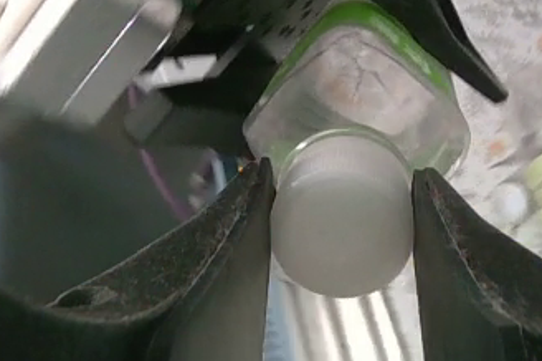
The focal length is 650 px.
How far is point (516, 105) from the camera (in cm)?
56.1
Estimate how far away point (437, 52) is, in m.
0.231
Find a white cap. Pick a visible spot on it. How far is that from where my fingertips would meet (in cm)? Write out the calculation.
Where the fingertips would meet: pixel (344, 177), depth ≈ 14.9 cm
White cap: pixel (342, 224), depth ≈ 13.6 cm
Forward = object depth - fingertip depth = 13.6 - 14.9 = -1.3 cm
Right of the fingertips ≈ 0.0 cm
Down from the fingertips ≈ 0.8 cm
Distance = sqrt(forward^2 + right^2 + down^2) = sqrt((-1.3)^2 + 0.0^2 + 0.8^2) = 1.5 cm
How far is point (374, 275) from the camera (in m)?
0.139
